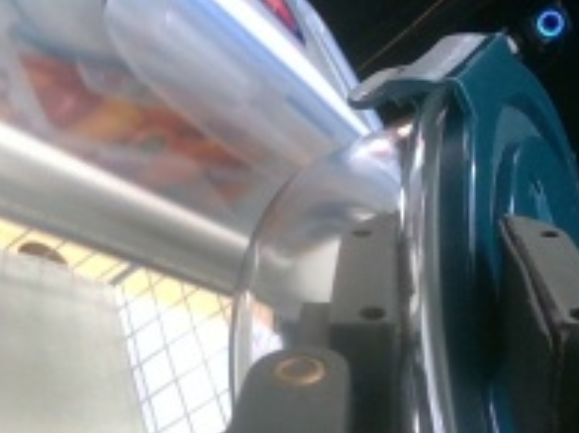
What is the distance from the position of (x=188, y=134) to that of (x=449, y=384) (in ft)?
0.462

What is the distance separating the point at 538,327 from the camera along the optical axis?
3.01 inches

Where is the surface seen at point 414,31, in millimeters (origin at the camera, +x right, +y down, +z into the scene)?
(272, -403, 1383)

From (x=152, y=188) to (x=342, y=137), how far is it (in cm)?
6.6

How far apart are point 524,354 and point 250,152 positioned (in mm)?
143

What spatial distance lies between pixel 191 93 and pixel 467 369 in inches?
4.72

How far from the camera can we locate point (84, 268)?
1.605 feet

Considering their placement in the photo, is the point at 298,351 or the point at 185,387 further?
the point at 185,387

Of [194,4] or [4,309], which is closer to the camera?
[194,4]

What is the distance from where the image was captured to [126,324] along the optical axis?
49.3 cm

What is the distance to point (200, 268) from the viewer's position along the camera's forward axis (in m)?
0.249

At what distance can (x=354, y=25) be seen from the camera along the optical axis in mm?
1394

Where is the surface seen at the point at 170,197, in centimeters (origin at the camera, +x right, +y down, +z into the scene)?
(-4.0, -0.7, 23.3)

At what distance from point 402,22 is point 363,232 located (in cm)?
138.0

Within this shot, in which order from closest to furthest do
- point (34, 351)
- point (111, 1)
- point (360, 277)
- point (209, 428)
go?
point (360, 277), point (111, 1), point (34, 351), point (209, 428)

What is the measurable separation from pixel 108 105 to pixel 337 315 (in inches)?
5.11

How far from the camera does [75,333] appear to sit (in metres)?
0.445

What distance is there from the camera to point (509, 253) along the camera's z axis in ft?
0.303

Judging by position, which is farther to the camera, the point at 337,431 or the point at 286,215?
the point at 286,215

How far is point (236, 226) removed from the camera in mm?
262

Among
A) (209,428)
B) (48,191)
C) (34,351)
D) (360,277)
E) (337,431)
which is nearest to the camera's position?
(337,431)

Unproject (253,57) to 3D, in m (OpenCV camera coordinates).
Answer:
(-0.009, -0.044, 0.183)

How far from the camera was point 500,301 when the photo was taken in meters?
0.095
